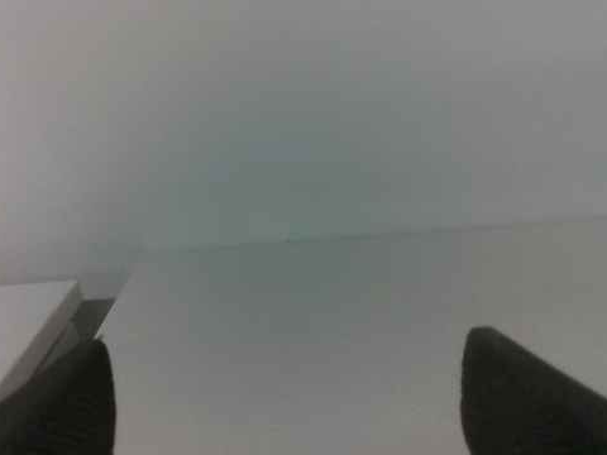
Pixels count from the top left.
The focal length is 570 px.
**Question:** How far away from the viewer does pixel column 256, row 303 sit, in inches?
**Answer:** about 21.4 in

**Question:** Estimate the camera's range to pixel column 46, row 138. I need it in inches.
**Answer:** about 24.1 in

**Question:** Give me the range from the camera to pixel column 540, row 57. I need it in inches.
**Answer:** about 23.0 in

**Question:** Does pixel column 491, row 322 appear deeper in the image than pixel column 546, row 259? Reply YES or NO.
**Answer:** NO

**Question:** Quick one: pixel column 529, row 415 nearer the lens than pixel column 209, row 316? Reply YES or NO.
**Answer:** YES

**Question:** What's the spatial distance between pixel column 529, row 415 and pixel column 540, row 57, in inches?
**Answer:** about 22.3 in

**Question:** Taking depth into account, what's the distance between pixel column 256, row 303 and pixel column 46, row 138, in inches?
**Answer:** about 11.7 in

